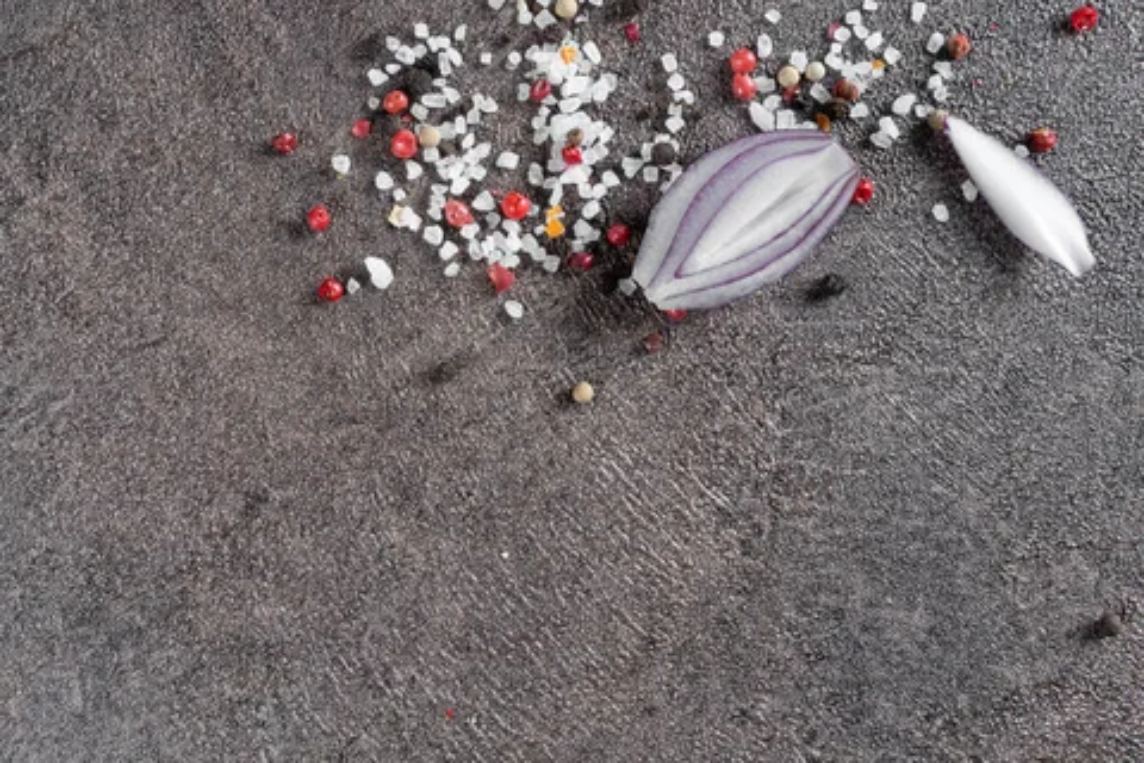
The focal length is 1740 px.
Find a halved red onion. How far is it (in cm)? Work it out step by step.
Location: (742, 218)
Opposite edges: (639, 284), (844, 151)
Size in the image = sqrt((844 - 639)^2 + (284 - 151)^2) = 244 px
Physical size ≈ 4.8 cm
Distance from the camera = focal length * physical size / size in the image = 1740 * 4.8 / 244 = 34.2 cm
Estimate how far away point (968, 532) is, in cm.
35.7
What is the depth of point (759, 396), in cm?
35.4
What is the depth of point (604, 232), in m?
0.352
